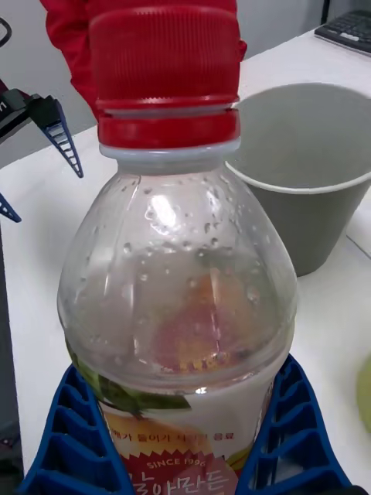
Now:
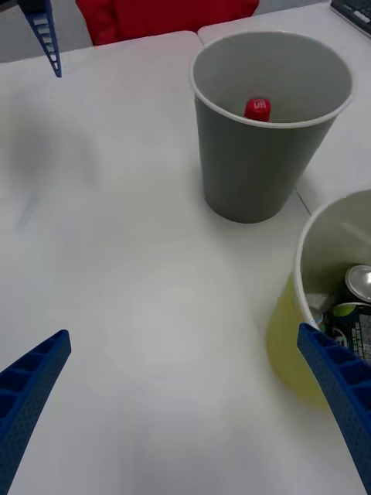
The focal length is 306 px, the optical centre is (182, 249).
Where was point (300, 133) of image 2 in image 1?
[354, 189]
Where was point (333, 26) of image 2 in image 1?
[324, 52]
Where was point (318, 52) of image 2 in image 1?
[340, 94]
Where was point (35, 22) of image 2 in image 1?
[52, 133]
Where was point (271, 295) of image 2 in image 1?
[350, 356]
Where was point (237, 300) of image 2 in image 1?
[313, 368]
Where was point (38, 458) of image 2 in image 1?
out of view
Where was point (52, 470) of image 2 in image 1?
out of view
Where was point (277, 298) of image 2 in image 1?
[357, 357]
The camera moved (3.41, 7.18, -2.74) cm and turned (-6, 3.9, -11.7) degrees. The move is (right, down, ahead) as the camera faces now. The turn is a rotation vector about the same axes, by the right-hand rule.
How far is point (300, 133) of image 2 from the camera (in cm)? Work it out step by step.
Match in image 1: (354, 189)
Lens distortion: small
Without the rotation = (354, 189) rotated by (6, -3.9, 11.7) degrees = (342, 192)
Disparity in y = 192 - 133 = 59 px
Pixels from centre = 192 - 249 = -57 px
Depth = (focal length × move down - pixels from centre × move ahead) / disparity = (306 × 7.18 - (-57) × (-2.74)) / 59 = (2197.08 - 156.18) / 59 = 2040.9 / 59 = 34.6 cm
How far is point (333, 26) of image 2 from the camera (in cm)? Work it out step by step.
Match in image 1: (324, 52)
Lens distortion: too large to triangulate
Depth by eye ≈ 85.8 cm
